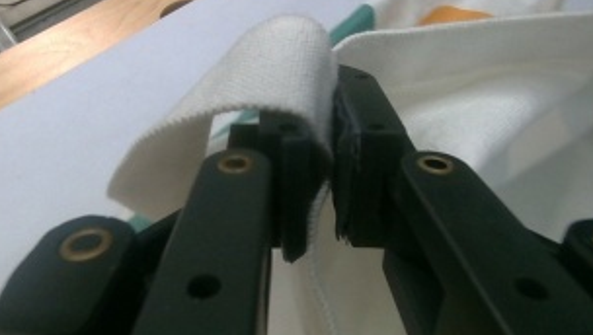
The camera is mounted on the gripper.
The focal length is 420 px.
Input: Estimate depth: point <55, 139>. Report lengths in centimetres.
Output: 27.5 centimetres.
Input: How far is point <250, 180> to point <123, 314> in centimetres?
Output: 3.0 centimetres.
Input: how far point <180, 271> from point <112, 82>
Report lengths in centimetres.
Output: 28.5 centimetres.
